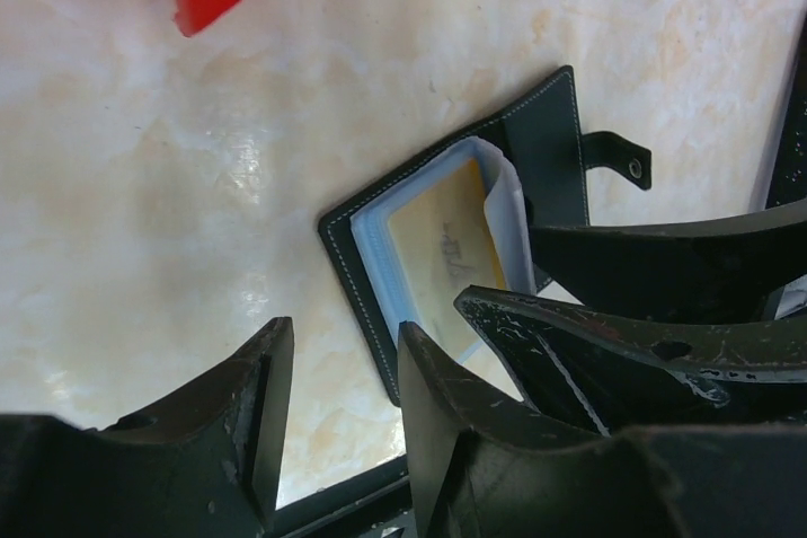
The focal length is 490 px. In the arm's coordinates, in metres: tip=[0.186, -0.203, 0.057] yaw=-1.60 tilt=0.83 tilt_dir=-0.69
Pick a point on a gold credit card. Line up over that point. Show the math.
Gold credit card: pixel (441, 236)
Spot straight below the gripper: (276, 297)
Gap right in the image ≈ 0.071 m
Gap up in the image ≈ 0.019 m
Image right, in the arm's axes = (cos(yaw), sin(yaw)) = (cos(-1.60), sin(-1.60)) = (-0.029, -1.000)
Image up, in the arm's axes = (-sin(yaw), cos(yaw)) = (1.000, -0.029)
Move = gap right × image right + gap up × image up = 0.071 × (-0.029, -1.000) + 0.019 × (1.000, -0.029) = (0.017, -0.072) m
Target = tip + move = (0.186, -0.203) + (0.017, -0.072) = (0.203, -0.275) m
Length of the move = √(0.017² + (-0.072)²) = 0.074 m
Lined up before moving (within 0.02 m)? 0.074 ≥ 0.02, so no
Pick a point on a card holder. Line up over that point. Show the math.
Card holder: pixel (531, 130)
Spot straight below the gripper: (276, 297)
Gap right in the image ≈ 0.128 m
Gap up in the image ≈ 0.064 m
Image right, in the arm's axes = (cos(yaw), sin(yaw)) = (cos(-1.60), sin(-1.60)) = (-0.029, -1.000)
Image up, in the arm's axes = (-sin(yaw), cos(yaw)) = (1.000, -0.029)
Move = gap right × image right + gap up × image up = 0.128 × (-0.029, -1.000) + 0.064 × (1.000, -0.029) = (0.060, -0.130) m
Target = tip + move = (0.186, -0.203) + (0.060, -0.130) = (0.246, -0.333) m
Length of the move = √(0.060² + (-0.130)²) = 0.143 m
Lined up before moving (within 0.02 m)? 0.143 ≥ 0.02, so no
